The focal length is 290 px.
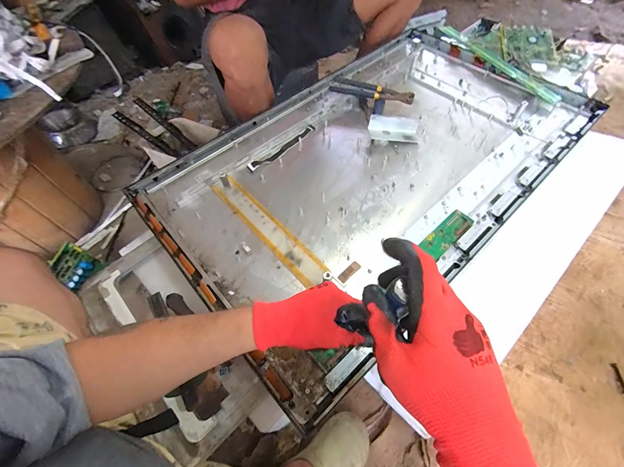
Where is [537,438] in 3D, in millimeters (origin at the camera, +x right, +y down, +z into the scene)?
(479, 436, 626)

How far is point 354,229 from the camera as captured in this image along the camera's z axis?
0.598 metres

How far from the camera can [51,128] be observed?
1214 millimetres

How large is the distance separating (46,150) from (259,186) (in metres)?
0.616

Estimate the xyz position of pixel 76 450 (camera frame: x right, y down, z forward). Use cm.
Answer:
(-23.6, 21.7, 29.3)

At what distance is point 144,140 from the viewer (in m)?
1.011

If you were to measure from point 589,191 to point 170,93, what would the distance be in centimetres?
156.7

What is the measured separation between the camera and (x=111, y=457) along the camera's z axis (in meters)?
0.301

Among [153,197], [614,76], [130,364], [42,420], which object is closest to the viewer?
[42,420]

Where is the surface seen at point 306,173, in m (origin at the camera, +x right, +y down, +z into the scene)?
(-0.013, -0.139, 0.681)

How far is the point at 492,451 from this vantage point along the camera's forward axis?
0.593 feet

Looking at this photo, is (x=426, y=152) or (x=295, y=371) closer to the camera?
(x=295, y=371)

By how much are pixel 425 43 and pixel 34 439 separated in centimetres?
120.8

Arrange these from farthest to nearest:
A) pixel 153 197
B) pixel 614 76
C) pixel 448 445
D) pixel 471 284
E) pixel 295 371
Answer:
1. pixel 614 76
2. pixel 153 197
3. pixel 471 284
4. pixel 295 371
5. pixel 448 445

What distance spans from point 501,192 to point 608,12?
1.813 meters

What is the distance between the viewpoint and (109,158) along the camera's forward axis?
1.153 meters

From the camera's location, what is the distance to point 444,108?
77.4 centimetres

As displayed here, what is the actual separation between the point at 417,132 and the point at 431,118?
0.068 meters

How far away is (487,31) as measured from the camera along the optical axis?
966mm

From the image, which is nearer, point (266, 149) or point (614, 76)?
point (266, 149)

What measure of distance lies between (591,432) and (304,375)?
26.92 inches

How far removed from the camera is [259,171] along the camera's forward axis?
27.03 inches

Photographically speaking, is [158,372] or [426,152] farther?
[426,152]
